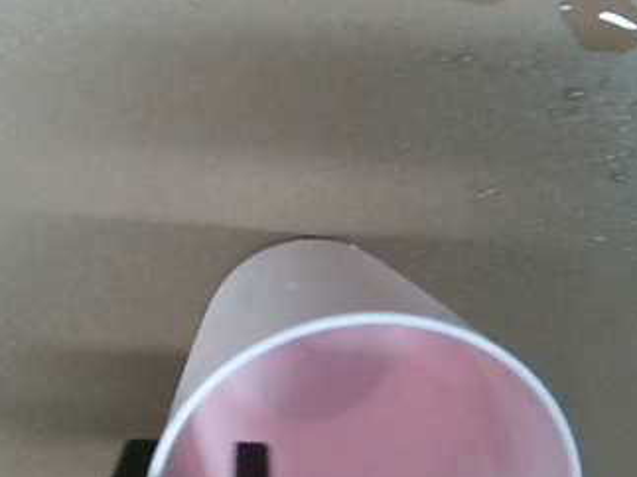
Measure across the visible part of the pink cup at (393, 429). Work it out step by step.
Actual span ≈ 7.1 cm
Edge pixels: (150, 466), (555, 405)
Span in the image = √((555 - 150)² + (466 - 405)²) = 410 px
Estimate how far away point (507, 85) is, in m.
0.198
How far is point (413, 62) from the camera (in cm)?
19.5
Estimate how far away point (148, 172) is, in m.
0.200
